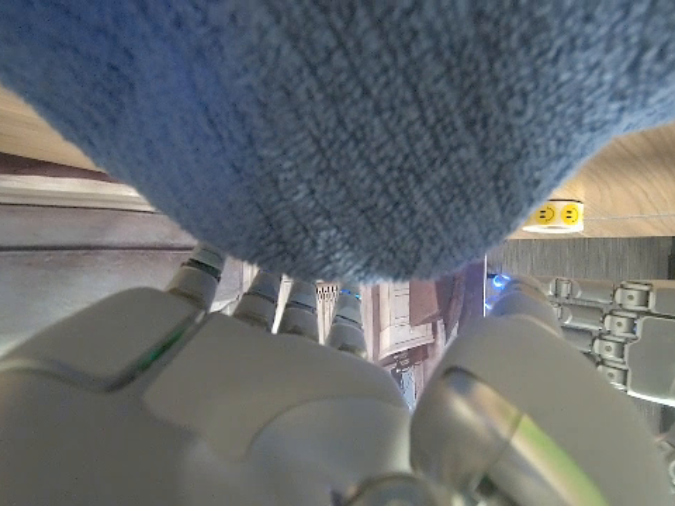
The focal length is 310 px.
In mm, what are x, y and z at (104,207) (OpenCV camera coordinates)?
(-301, -54, 416)

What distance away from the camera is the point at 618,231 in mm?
511

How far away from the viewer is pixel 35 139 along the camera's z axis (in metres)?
0.314

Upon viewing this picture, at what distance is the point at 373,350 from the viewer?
703 mm

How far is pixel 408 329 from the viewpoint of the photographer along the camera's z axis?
77.2cm

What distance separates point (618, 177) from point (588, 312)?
0.117m

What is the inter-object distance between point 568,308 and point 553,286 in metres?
0.022

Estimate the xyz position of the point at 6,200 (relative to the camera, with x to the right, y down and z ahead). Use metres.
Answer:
(-0.371, -0.054, 0.364)

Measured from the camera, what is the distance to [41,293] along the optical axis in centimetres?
37.3

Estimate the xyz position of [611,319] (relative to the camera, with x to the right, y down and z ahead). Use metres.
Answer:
(0.226, 0.051, 0.248)

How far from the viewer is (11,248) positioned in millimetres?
363

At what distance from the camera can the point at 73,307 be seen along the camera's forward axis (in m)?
0.389

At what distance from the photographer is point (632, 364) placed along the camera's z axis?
0.782 feet

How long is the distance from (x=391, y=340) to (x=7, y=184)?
0.677m

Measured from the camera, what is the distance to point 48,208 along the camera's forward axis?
38.4cm
